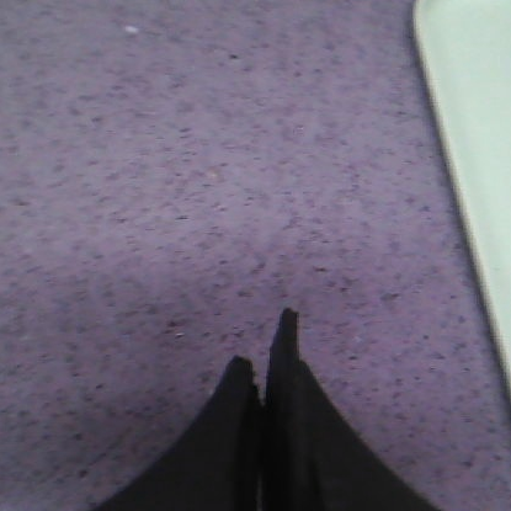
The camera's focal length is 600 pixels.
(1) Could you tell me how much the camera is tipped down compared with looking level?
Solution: 69°
